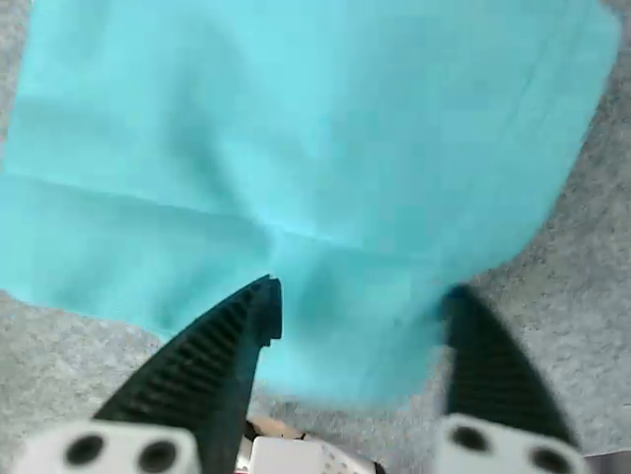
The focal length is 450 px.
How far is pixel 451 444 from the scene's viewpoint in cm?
7.4

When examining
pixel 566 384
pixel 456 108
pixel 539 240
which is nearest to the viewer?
pixel 456 108

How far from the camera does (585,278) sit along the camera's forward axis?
0.749 feet

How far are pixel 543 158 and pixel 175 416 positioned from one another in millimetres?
145

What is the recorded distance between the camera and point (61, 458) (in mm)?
70

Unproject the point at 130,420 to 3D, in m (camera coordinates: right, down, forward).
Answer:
(-0.032, 0.033, 0.080)

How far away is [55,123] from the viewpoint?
0.160 metres

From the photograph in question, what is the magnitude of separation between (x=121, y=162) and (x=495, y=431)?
14.4cm

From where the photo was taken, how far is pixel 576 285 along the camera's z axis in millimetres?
230

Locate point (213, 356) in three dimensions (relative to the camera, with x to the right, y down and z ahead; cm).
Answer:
(-2.1, 2.8, 9.9)

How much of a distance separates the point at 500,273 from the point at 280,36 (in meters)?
0.157

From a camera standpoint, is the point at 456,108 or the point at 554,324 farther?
the point at 554,324

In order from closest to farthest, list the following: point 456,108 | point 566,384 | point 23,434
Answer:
point 456,108, point 566,384, point 23,434

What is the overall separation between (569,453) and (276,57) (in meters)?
0.138

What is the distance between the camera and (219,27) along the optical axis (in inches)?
6.07

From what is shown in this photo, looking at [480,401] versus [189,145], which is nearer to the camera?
[480,401]

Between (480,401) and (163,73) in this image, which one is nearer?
(480,401)

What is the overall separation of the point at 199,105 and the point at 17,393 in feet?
0.796

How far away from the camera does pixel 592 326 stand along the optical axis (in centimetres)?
24.0

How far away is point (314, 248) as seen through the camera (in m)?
0.172

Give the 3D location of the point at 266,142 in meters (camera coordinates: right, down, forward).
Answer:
(-0.015, -0.031, 0.160)

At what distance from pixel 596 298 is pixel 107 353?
0.895 ft

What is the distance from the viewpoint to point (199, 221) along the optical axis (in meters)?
0.167
